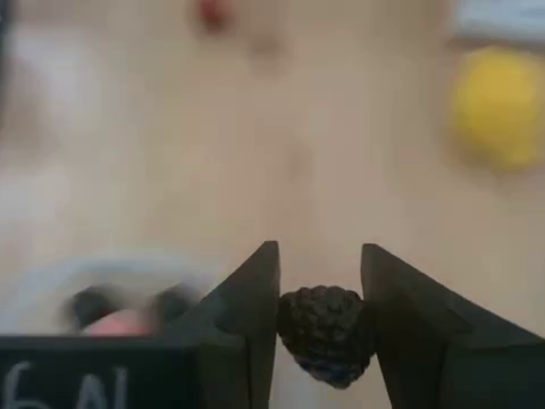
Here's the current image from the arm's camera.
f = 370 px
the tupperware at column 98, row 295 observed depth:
20 cm
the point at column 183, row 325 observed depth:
6 cm
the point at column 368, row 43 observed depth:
23 cm
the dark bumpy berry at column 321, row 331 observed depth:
8 cm
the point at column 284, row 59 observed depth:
25 cm
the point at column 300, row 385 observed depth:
18 cm
